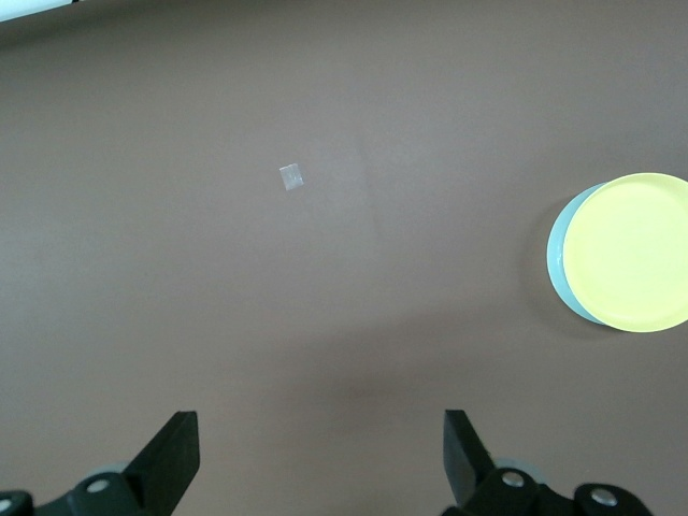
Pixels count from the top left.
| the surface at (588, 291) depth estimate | 0.50 metres |
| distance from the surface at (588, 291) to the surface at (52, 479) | 0.76 metres |
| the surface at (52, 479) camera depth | 0.58 metres |
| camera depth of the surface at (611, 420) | 0.53 metres |
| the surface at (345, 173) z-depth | 0.53 metres |
